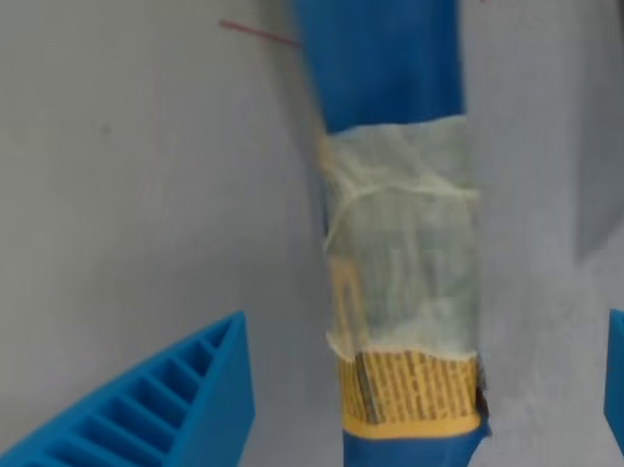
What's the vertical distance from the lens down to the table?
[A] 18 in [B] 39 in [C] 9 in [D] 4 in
C
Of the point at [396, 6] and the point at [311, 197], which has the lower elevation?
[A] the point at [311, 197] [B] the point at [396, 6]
A
